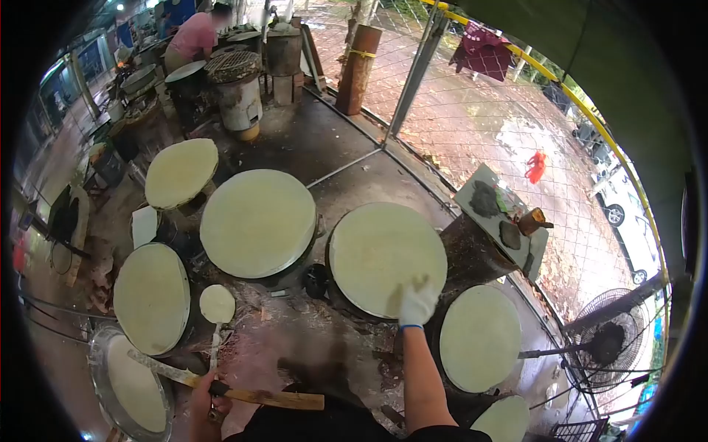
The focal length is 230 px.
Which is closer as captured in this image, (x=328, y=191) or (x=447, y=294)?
(x=447, y=294)

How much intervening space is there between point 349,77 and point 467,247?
2.132 metres

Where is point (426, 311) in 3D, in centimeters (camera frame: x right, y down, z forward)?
(17.6, 21.6, 51.6)

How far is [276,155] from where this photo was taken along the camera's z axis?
1.891 meters

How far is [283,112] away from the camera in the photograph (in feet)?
7.170

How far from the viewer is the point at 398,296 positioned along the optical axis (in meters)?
0.645

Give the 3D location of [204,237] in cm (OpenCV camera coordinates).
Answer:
(-47.1, 3.9, 59.0)

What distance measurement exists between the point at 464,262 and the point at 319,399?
0.823 metres

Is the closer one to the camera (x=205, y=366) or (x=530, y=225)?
(x=530, y=225)

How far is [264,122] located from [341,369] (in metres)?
2.323

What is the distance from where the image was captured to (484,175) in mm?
837

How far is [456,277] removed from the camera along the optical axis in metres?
0.984

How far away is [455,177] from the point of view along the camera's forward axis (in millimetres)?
2211

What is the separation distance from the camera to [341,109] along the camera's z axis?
225.6cm

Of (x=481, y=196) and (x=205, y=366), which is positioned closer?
(x=481, y=196)

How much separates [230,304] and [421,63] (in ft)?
7.233

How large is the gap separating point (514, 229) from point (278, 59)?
2407 mm

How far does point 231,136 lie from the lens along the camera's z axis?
1.957 metres

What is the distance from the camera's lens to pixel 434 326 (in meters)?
0.649

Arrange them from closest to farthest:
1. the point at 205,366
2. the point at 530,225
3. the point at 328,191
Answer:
1. the point at 530,225
2. the point at 205,366
3. the point at 328,191

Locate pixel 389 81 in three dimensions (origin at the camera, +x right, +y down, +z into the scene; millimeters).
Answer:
(566, -2420, 3260)

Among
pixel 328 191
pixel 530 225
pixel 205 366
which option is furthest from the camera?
pixel 328 191

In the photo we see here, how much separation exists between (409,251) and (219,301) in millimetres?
579
